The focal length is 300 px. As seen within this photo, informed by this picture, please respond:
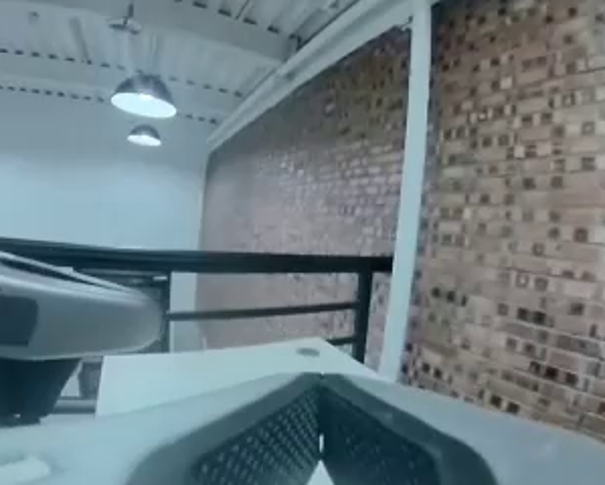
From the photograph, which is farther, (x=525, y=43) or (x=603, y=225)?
(x=525, y=43)

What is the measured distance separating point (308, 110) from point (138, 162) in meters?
3.78

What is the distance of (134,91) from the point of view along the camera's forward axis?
1.94 metres

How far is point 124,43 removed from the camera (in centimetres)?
290.6

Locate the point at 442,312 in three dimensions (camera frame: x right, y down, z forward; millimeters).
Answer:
(624, 322, 1292)

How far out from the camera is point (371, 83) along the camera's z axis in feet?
5.84

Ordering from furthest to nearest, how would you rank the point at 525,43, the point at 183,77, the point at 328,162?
the point at 183,77
the point at 328,162
the point at 525,43

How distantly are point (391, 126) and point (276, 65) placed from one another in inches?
71.22

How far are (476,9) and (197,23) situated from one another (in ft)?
7.69

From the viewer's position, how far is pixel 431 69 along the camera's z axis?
1364mm

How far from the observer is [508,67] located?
3.287ft

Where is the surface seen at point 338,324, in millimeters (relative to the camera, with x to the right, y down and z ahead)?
(238, 546, 2000)

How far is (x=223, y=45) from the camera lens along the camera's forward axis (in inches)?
98.55

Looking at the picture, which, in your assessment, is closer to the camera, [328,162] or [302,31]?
[328,162]

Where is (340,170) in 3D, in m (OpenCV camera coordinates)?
(0.260, -0.489, 2.035)

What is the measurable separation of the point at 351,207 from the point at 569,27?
1.48 metres

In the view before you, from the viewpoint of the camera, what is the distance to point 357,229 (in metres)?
1.86

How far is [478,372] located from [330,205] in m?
1.40

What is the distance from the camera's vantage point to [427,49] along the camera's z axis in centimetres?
122.2

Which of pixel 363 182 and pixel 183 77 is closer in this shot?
pixel 363 182

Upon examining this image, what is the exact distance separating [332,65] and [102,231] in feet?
15.29

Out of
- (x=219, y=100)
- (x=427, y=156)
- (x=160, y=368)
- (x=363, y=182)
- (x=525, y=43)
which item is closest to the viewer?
(x=160, y=368)

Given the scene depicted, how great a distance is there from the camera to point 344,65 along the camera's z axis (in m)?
2.04
